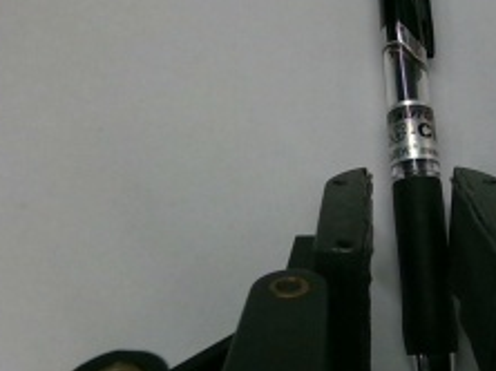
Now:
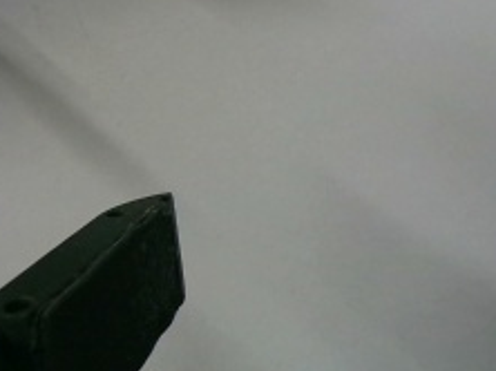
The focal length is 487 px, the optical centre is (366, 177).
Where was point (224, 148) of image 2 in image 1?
[118, 21]
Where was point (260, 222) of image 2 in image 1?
[144, 116]
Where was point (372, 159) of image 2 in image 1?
[289, 56]
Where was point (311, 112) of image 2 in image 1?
out of view
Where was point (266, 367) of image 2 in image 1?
[123, 285]
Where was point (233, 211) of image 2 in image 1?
[116, 99]
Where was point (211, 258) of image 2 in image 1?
[81, 152]
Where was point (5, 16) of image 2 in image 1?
out of view
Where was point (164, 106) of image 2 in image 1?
out of view
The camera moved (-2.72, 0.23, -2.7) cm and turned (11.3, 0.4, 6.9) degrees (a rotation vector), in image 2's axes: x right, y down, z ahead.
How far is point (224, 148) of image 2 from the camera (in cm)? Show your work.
Same point in image 1: (118, 21)
Lens distortion: small
Without the rotation = (118, 21) rotated by (-11.3, -0.4, -6.9) degrees = (112, 151)
Shift in x = 112 - 224 = -112 px
Pixels from centre = 112 - 366 = -254 px
Depth = (focal length * move right - pixels from centre * move ahead) / shift = (487 * (-2.72) - (-254) * (-2.7)) / (-112) = (-1324.64 - 685.8) / (-112) = -2010.44 / (-112) = 18.0 cm
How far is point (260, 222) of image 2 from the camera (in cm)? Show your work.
Same point in image 1: (144, 116)
Lens distortion: small
Without the rotation = (144, 116) rotated by (-11.3, -0.4, -6.9) degrees = (140, 240)
Shift in x = 140 - 260 = -120 px
Pixels from centre = 140 - 366 = -226 px
Depth = (focal length * move right - pixels from centre * move ahead) / shift = (487 * (-2.72) - (-226) * (-2.7)) / (-120) = (-1324.64 - 610.2) / (-120) = -1934.84 / (-120) = 16.1 cm
